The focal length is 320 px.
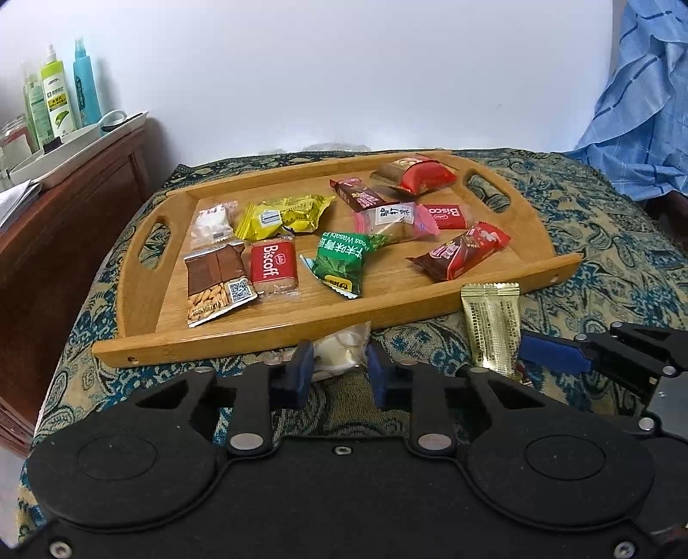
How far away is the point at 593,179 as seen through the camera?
0.435 m

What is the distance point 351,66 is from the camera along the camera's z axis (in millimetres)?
477

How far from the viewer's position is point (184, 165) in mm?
508

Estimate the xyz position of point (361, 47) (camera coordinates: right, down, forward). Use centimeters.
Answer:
(3.1, -38.5, 45.5)

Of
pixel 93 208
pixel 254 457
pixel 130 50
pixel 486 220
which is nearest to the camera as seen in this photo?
pixel 254 457

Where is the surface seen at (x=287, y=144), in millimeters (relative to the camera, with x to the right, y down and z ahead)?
(-102, -234, 556)

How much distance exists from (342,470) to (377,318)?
14.0cm

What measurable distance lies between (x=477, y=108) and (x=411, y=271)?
0.488m

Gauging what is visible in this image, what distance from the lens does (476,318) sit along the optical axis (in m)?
0.183

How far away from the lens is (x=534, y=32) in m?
0.421

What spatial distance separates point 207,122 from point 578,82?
2.627 feet

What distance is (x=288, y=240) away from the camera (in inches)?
10.51

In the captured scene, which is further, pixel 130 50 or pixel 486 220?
pixel 130 50

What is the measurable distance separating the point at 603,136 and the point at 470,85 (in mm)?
360

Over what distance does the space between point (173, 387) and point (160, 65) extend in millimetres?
601

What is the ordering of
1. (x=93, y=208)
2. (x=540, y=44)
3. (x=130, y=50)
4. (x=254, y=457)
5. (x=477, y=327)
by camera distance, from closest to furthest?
1. (x=254, y=457)
2. (x=477, y=327)
3. (x=93, y=208)
4. (x=130, y=50)
5. (x=540, y=44)

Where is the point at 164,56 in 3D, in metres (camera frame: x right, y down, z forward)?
(-0.321, -0.387, 0.412)

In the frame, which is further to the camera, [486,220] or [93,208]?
[93,208]

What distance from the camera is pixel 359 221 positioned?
266 mm

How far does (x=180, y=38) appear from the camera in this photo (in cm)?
39.8

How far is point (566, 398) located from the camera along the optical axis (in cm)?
15.4

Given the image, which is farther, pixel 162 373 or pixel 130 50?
pixel 130 50

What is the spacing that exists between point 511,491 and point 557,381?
0.166 metres
